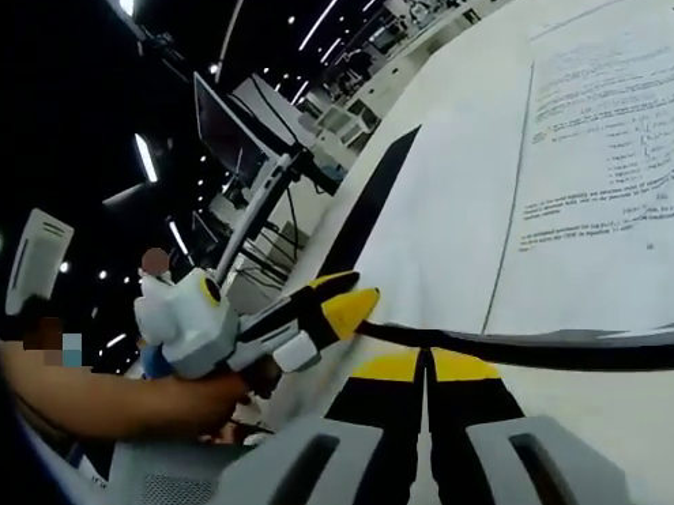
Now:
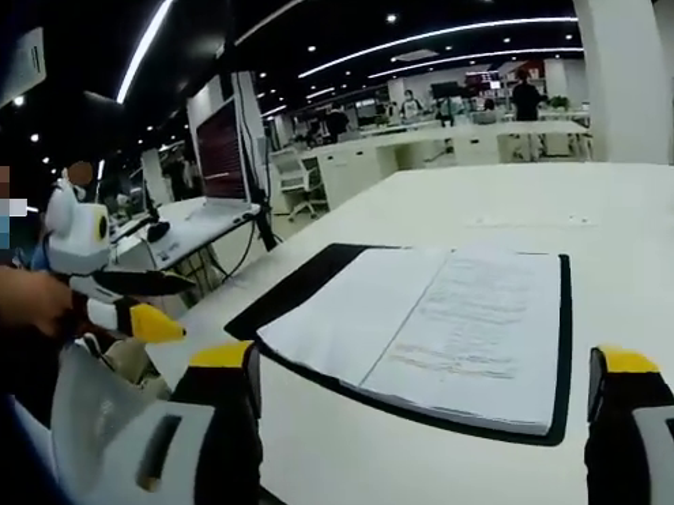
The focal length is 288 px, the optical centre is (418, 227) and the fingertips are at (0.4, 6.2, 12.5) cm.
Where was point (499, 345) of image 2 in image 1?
out of view
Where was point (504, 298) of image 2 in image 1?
[649, 69]
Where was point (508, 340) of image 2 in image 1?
out of view
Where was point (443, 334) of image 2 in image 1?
[596, 154]
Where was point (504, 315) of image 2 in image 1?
[669, 87]
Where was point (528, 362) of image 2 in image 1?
out of view
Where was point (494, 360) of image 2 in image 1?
out of view
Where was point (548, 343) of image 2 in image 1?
out of view
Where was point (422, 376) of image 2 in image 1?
[609, 248]
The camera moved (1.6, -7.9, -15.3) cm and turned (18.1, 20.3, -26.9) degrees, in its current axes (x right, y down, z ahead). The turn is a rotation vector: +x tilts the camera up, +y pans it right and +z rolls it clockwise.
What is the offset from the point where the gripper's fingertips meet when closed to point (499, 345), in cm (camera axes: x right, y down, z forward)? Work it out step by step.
Match in image 1: out of view, so can't triangulate
Estimated depth ≈ 27.7 cm
Right of the camera ≈ 8.5 cm
Down from the camera ≈ 12.3 cm
From the fingertips = (right, down, depth) - fingertips = (8.5, 12.3, 27.7) - (0.4, 6.2, 12.5) = (8.1, 6.1, 15.2) cm
Is that point where the fingertips would close? no
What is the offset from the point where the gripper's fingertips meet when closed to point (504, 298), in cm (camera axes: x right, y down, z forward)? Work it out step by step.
Match in image 1: (649, 69)
Lens distortion: too large to triangulate
Estimated depth ≈ 34.6 cm
Right of the camera ≈ 10.9 cm
Down from the camera ≈ 9.0 cm
From the fingertips = (right, down, depth) - fingertips = (10.9, 9.0, 34.6) - (0.4, 6.2, 12.5) = (10.5, 2.8, 22.1) cm
Is that point where the fingertips would close? no
